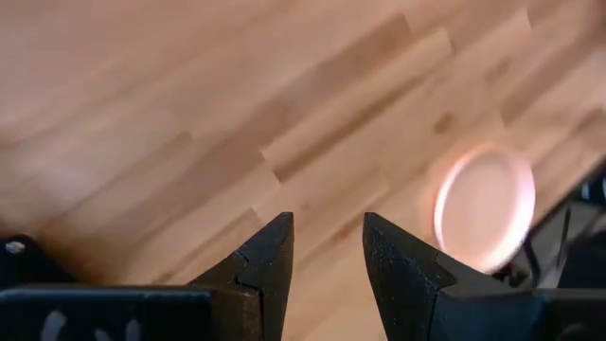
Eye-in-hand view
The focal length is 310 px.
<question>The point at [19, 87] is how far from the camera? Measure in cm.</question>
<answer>24.1cm</answer>
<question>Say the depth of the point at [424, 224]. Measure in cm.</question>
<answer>41.9cm</answer>
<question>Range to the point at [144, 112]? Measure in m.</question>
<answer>0.276m</answer>
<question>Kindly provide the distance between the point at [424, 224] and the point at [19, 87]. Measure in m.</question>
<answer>0.450m</answer>
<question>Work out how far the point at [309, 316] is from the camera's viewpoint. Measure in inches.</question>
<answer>14.7in</answer>
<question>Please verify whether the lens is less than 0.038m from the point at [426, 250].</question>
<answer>No</answer>
